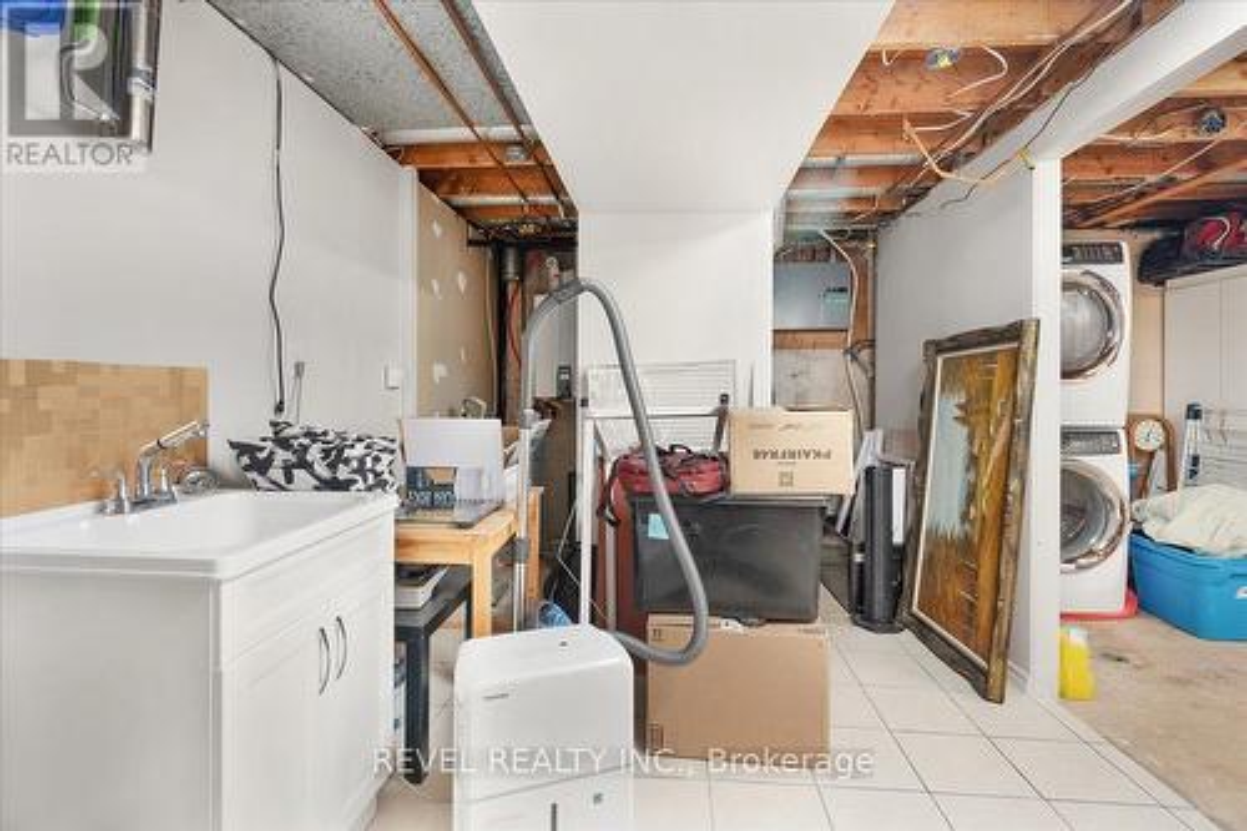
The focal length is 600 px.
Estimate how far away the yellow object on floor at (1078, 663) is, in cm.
250.6
